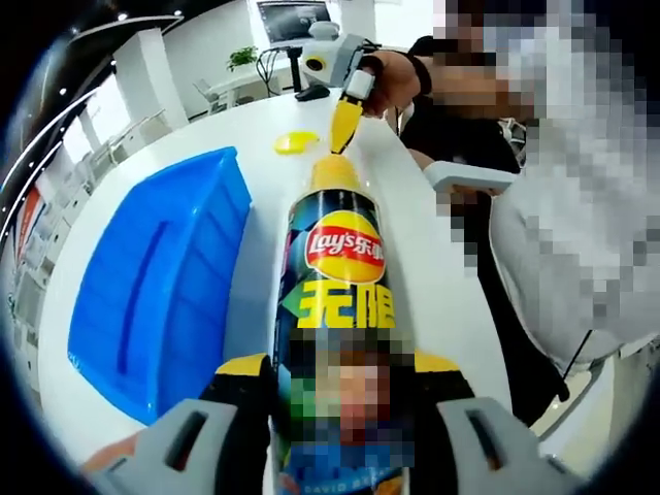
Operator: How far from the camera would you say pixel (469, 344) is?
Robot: approx. 5.1 inches
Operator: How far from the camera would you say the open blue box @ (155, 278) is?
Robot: approx. 7.0 inches
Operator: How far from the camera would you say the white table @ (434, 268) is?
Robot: approx. 6.6 inches
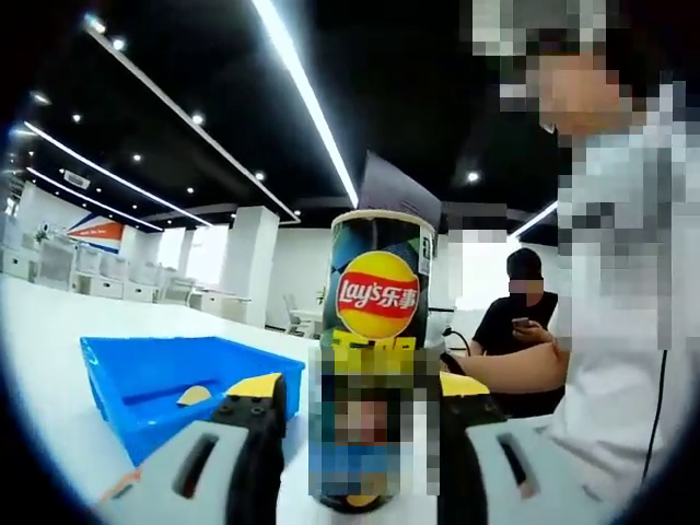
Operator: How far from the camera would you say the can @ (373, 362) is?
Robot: approx. 4.3 inches
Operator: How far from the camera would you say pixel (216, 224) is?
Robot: approx. 201.4 inches
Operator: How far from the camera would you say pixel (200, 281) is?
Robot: approx. 187.1 inches
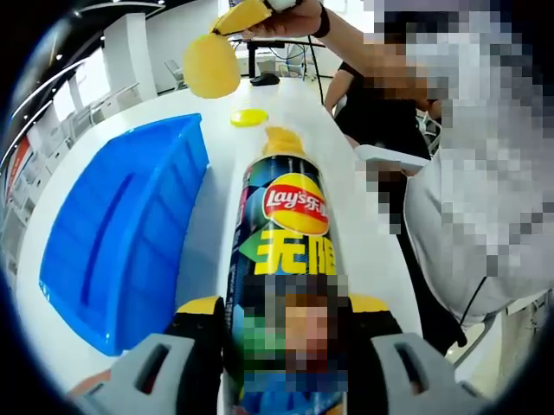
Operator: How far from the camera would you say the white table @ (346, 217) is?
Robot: approx. 7.0 inches
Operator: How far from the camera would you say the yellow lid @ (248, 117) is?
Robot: approx. 11.6 inches
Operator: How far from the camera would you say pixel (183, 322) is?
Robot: approx. 2.6 inches
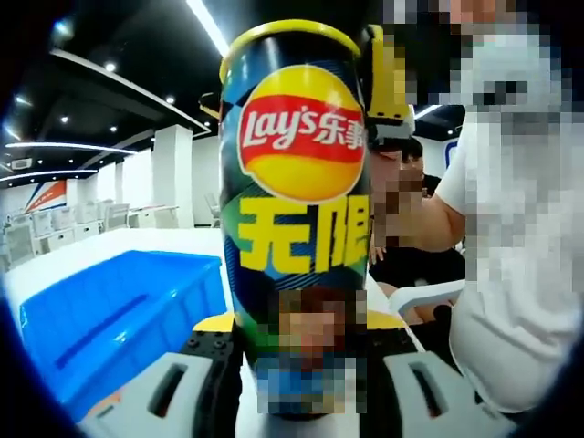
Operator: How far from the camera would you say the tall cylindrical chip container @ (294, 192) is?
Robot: approx. 2.1 inches
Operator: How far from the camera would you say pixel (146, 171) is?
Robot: approx. 147.4 inches
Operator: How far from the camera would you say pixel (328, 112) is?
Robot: approx. 2.0 inches
